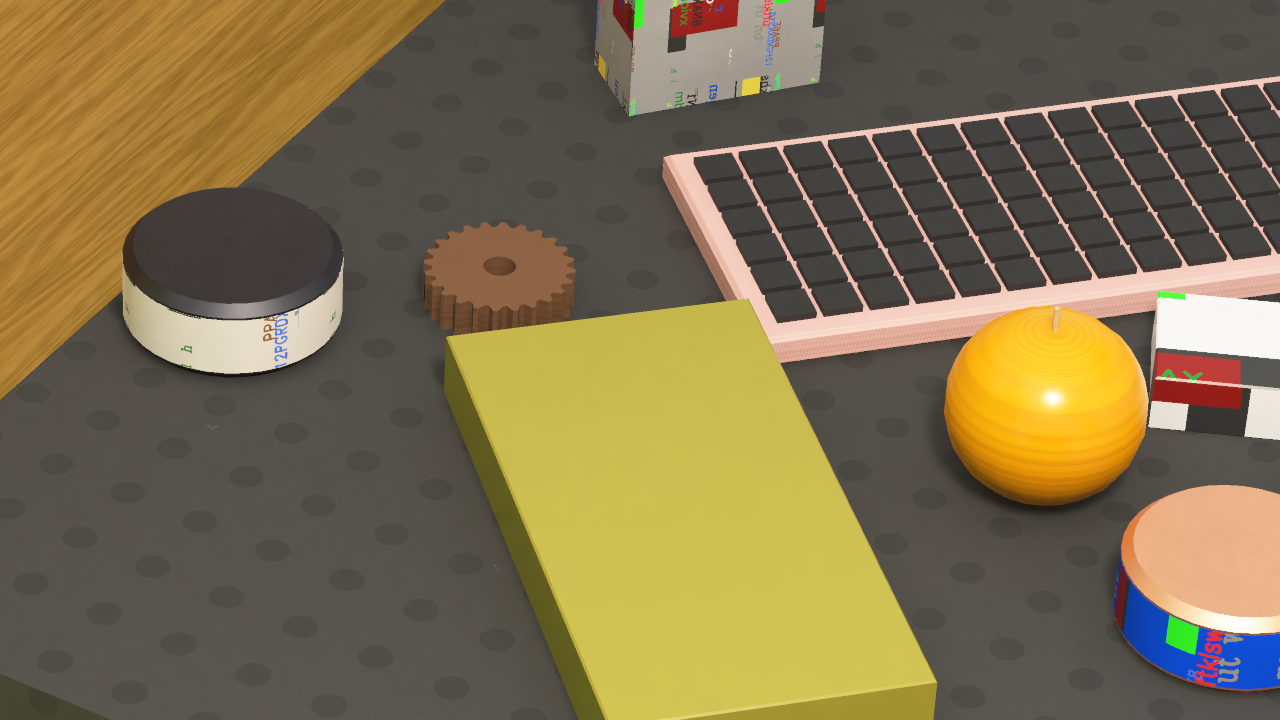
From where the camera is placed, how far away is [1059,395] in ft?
6.754

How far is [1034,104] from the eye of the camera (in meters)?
2.321

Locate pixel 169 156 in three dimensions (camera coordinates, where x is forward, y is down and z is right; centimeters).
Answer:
(272.0, -9.9, -22.9)

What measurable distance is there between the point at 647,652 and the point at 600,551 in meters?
0.059

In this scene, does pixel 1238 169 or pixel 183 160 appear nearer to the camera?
pixel 1238 169

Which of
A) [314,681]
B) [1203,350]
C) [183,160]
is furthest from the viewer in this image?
[183,160]

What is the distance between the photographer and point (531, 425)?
208.3 cm

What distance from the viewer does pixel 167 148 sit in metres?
2.715

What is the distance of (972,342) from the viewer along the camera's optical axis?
2.087m

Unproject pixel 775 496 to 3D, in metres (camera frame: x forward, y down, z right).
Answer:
(2.056, 0.050, 0.050)

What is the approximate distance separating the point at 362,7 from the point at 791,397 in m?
0.801

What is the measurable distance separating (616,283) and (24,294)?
0.513 meters

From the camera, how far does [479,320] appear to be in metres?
2.163

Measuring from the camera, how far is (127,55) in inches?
104.19

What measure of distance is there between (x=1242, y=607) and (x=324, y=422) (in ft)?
1.188

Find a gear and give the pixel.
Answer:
[497, 279]

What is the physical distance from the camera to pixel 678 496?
205.3 centimetres
